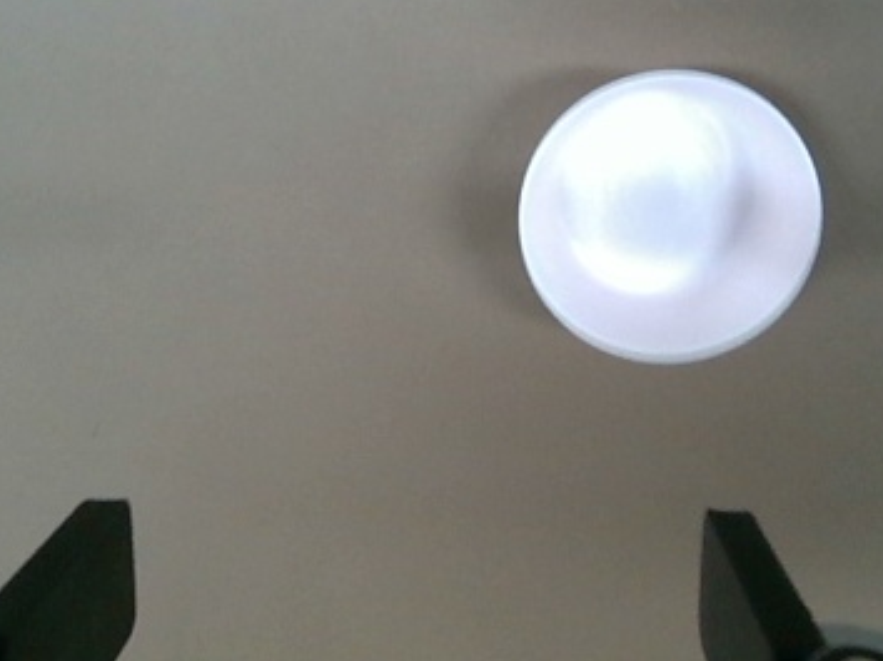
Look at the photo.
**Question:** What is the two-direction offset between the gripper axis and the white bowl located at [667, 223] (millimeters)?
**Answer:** Move the gripper 91 mm to the right and 29 mm up.

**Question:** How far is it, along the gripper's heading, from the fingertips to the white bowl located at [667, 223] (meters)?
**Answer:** 0.258 m more.

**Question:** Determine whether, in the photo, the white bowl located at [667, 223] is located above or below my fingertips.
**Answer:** In the photo, the white bowl located at [667, 223] is above the fingertips.

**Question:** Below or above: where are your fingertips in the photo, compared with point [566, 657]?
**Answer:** The fingertips appear above point [566, 657] in the photo.

